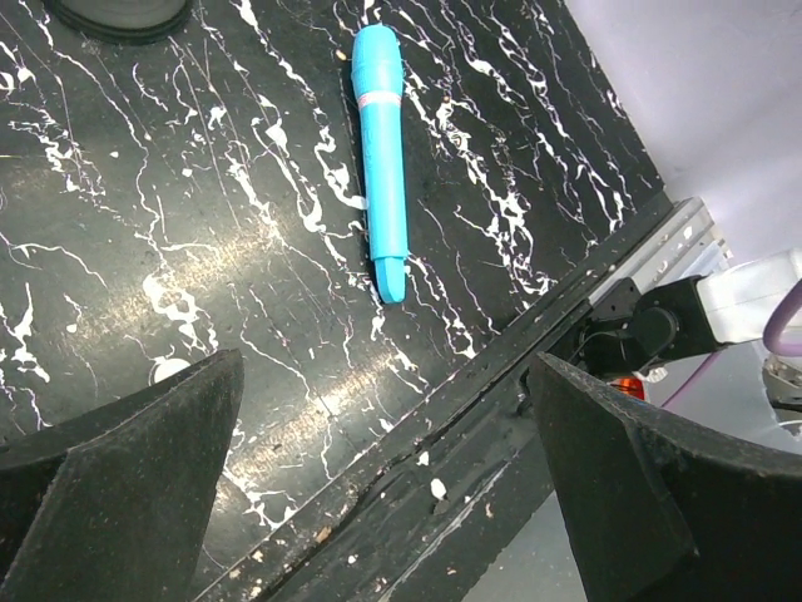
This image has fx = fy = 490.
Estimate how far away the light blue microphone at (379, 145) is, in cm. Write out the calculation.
Real span ≈ 23.3 cm
Edges: (376, 25), (384, 301)
Span in pixels = √((384 - 376)² + (301 - 25)²) = 276 px
Distance = focal length · real span / span in pixels = 490 · 23.3 / 276 = 41.4 cm
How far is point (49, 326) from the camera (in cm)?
31.5
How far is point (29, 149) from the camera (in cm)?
32.5
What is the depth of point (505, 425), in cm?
46.0
